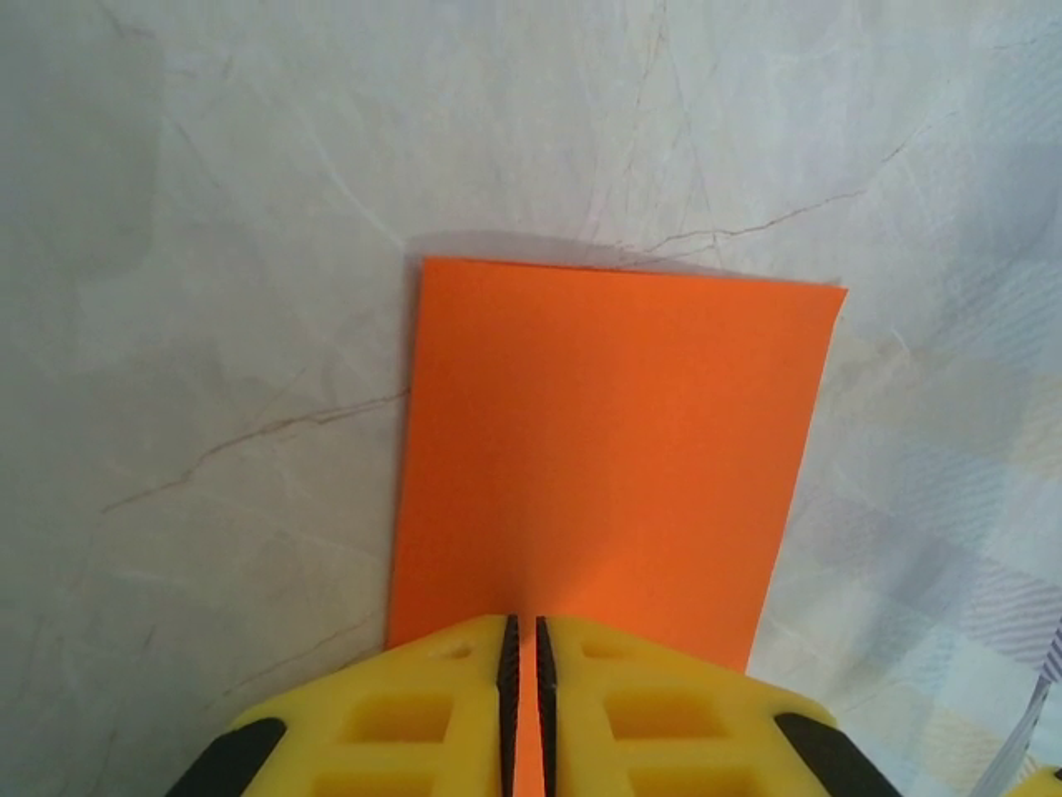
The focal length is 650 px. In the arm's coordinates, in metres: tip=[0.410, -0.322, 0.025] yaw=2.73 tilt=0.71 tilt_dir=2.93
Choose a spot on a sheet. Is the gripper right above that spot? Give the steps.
Sheet: at (606, 449)
Going straight down, the gripper lands at: (513, 636)
Gap right in the image ≈ 0.016 m
Gap up in the image ≈ 0.026 m
Image right, in the arm's axes = (cos(yaw), sin(yaw)) = (cos(2.73), sin(2.73)) = (-0.916, 0.400)
Image up, in the arm's axes = (-sin(yaw), cos(yaw)) = (-0.400, -0.916)
Move = gap right · image right + gap up · image up = 0.016 · (-0.916, 0.400) + 0.026 · (-0.400, -0.916) = (-0.025, -0.017) m
Goal = tip + move = (0.410, -0.322) + (-0.025, -0.017) = (0.385, -0.339) m
Length of the move = √((-0.025)² + (-0.017)²) = 0.030 m
Lined up (within 0.02 m)? 0.030 ≥ 0.02, so no
